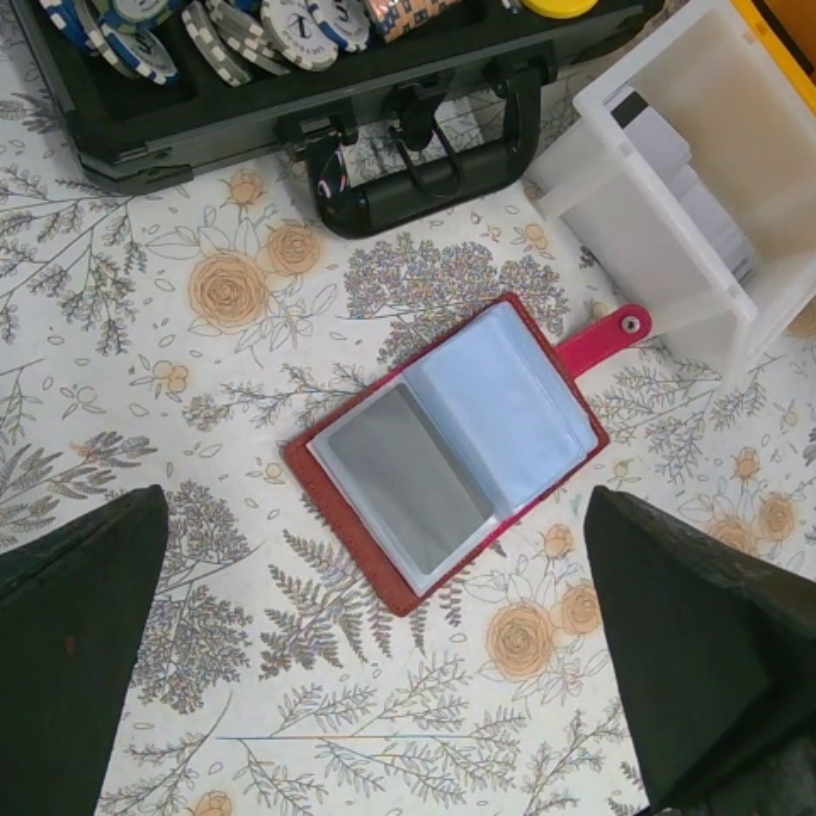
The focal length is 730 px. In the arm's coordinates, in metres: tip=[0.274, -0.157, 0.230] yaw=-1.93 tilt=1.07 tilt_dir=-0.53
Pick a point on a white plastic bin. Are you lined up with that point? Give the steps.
White plastic bin: pixel (791, 182)
Spot straight below the gripper: (251, 525)
Offset right in the picture ≈ 0.294 m
Offset up in the picture ≈ 0.198 m
Picture right, in the arm's axes = (cos(yaw), sin(yaw)) = (cos(-1.93), sin(-1.93)) = (-0.352, -0.936)
Picture up, in the arm's axes = (-sin(yaw), cos(yaw)) = (0.936, -0.352)
Move = offset right × picture right + offset up × picture up = 0.294 × (-0.352, -0.936) + 0.198 × (0.936, -0.352) = (0.082, -0.345) m
Goal = tip + move = (0.274, -0.157) + (0.082, -0.345) = (0.356, -0.502) m
Distance to move = √(0.082² + (-0.345)²) = 0.355 m
Lined up (within 0.02 m)? 0.355 ≥ 0.02, so no
